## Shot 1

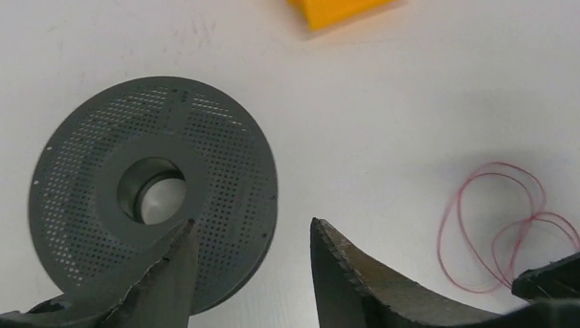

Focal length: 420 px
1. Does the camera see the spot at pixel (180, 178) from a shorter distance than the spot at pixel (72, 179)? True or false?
False
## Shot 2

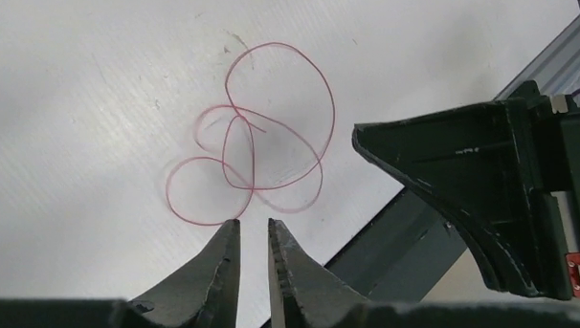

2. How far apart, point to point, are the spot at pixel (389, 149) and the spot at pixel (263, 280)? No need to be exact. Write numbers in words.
Twenty-two centimetres
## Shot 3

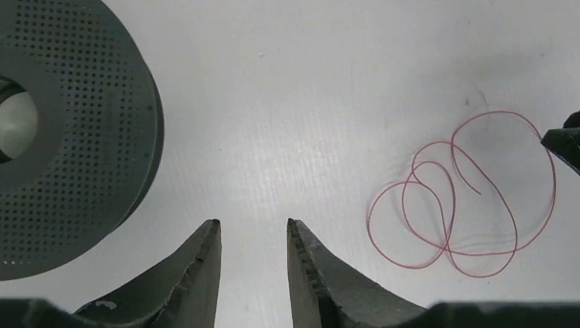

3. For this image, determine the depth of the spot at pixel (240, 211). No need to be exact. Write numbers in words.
Thirty-four centimetres
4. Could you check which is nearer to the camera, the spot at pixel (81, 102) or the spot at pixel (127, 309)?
The spot at pixel (127, 309)
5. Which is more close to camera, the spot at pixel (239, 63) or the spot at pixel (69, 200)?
The spot at pixel (69, 200)
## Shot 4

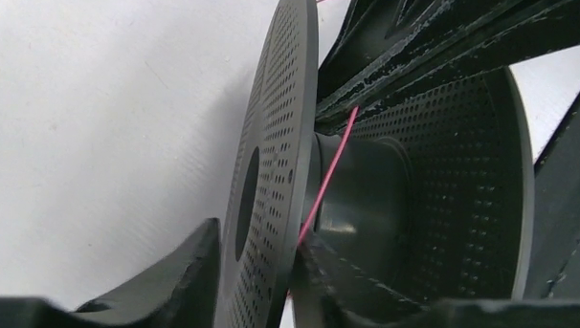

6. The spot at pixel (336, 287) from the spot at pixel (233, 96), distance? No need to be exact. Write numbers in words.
Twenty-three centimetres
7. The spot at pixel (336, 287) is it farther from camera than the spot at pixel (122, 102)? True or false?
False
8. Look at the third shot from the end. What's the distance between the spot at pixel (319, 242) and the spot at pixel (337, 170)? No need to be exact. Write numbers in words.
Eight centimetres
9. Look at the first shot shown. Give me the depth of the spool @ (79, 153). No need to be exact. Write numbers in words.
Thirty-three centimetres
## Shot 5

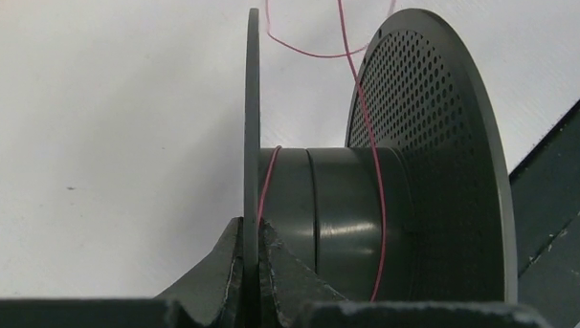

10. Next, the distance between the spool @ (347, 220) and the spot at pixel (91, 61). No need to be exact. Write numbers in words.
Twenty-nine centimetres
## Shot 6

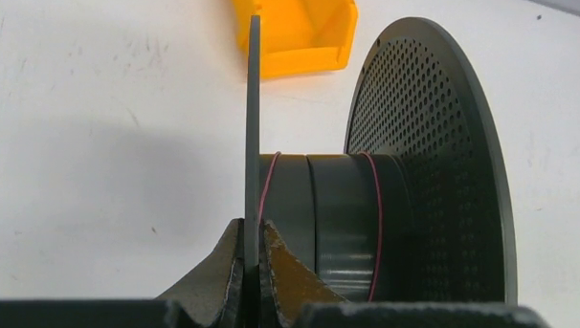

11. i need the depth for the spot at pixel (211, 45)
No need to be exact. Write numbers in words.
Forty-eight centimetres
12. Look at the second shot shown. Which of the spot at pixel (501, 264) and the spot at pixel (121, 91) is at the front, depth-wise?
The spot at pixel (501, 264)
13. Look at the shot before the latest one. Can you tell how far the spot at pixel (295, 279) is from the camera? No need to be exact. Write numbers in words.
Nine centimetres
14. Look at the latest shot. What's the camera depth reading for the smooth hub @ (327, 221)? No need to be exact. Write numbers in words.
Sixteen centimetres
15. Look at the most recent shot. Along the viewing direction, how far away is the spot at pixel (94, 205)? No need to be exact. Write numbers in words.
Thirty-nine centimetres
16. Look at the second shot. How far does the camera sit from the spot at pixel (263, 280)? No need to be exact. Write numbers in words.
Forty centimetres
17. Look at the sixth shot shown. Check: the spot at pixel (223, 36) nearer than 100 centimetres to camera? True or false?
True
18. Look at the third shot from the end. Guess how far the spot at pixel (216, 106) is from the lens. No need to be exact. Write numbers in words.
Twenty-nine centimetres
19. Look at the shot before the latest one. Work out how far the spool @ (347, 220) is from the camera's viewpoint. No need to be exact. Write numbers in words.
Seventeen centimetres
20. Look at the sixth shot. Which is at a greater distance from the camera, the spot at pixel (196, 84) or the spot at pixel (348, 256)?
The spot at pixel (196, 84)
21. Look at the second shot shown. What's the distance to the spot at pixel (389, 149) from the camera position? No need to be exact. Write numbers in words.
Twenty-four centimetres
